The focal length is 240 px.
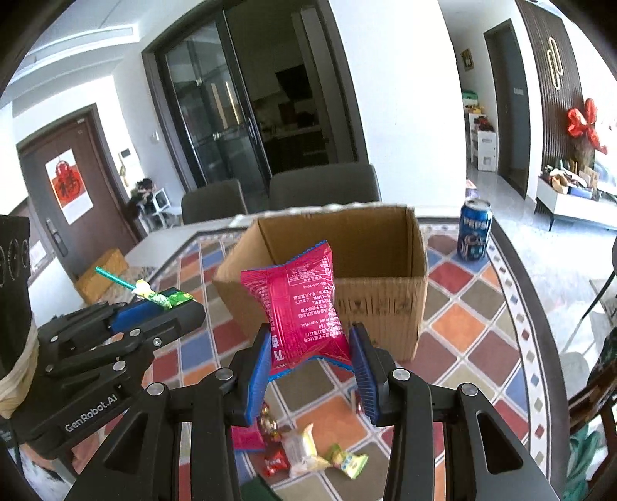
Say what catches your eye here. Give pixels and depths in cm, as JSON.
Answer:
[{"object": "pink snack packet", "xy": [304, 304], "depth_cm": 12.0}, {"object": "lollipop", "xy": [162, 296], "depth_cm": 13.4}, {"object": "blue Pepsi can", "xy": [474, 231], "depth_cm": 34.1}]

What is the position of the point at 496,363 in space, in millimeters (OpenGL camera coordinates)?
(244, -130, -224)

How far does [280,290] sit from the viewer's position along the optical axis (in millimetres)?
124

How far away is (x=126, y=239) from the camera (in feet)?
6.19

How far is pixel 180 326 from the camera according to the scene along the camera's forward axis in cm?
11.2

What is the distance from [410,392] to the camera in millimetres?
66

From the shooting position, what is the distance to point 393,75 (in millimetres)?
901

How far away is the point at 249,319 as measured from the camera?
0.930 ft

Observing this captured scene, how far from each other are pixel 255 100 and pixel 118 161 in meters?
2.35

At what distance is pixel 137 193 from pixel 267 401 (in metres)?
2.37

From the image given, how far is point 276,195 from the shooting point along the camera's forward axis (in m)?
0.78

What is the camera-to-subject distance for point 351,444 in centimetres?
20.9

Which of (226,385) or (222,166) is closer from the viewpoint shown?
(226,385)

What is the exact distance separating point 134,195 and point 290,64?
8.874 ft

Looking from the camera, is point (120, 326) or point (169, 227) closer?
point (120, 326)

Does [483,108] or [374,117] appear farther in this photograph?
[483,108]

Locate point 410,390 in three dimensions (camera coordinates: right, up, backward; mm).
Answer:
(33, -42, -67)

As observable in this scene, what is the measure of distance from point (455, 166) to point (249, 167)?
1.43m
